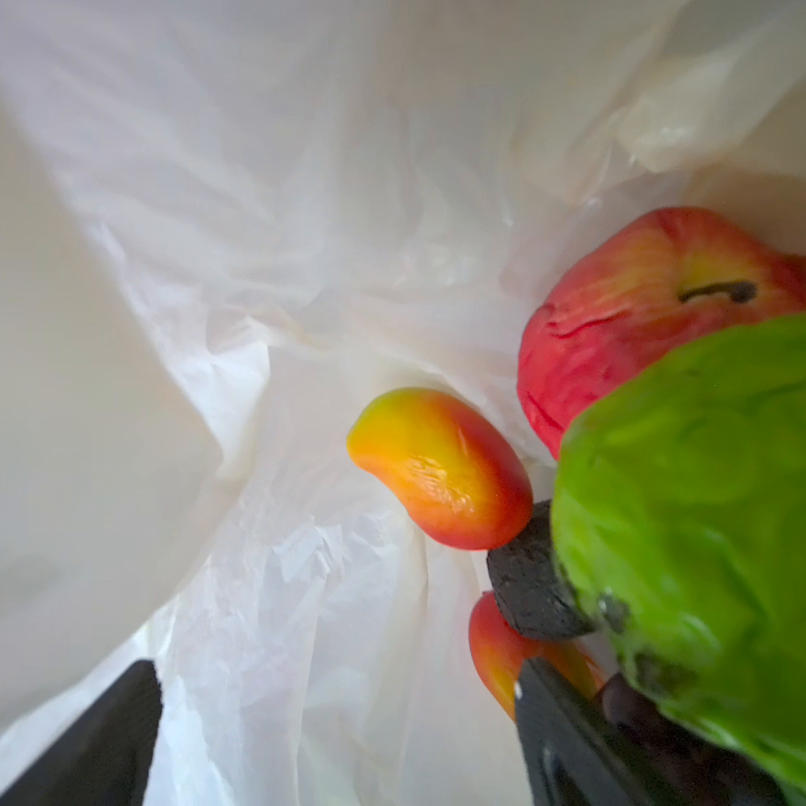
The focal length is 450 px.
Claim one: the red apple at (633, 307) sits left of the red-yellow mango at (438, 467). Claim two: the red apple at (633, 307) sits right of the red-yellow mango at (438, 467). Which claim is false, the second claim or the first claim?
the first claim
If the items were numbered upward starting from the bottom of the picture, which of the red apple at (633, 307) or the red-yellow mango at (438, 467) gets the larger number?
the red apple
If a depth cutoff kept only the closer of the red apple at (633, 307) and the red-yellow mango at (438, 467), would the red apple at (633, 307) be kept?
yes
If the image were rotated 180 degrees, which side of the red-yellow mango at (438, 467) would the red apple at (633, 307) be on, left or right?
left
